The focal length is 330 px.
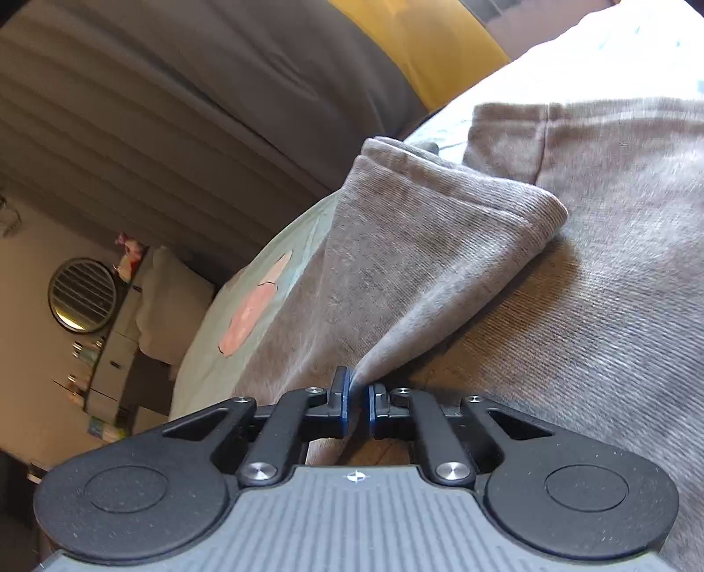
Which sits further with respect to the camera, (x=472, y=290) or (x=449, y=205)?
(x=449, y=205)

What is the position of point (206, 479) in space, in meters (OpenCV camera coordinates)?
(-0.029, 0.034, 0.052)

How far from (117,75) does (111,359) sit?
1242mm

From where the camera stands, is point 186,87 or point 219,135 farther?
point 219,135

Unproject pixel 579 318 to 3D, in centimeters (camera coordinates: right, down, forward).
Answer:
(7.0, 0.6, 8.7)

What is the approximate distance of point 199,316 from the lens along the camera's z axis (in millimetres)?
1402

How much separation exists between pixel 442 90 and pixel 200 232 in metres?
1.236

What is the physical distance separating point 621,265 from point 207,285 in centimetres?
166.6

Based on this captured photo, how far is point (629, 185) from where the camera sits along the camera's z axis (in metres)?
0.084

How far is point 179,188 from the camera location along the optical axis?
48.48 inches

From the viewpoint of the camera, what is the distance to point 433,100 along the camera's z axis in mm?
894

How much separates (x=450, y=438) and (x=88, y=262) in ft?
7.502

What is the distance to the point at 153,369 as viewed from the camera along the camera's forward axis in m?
1.414

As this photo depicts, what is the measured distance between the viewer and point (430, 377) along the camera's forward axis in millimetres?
121

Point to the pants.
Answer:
(440,273)

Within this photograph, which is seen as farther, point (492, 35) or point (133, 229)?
point (133, 229)

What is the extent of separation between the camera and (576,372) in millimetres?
82

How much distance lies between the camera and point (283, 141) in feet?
3.375
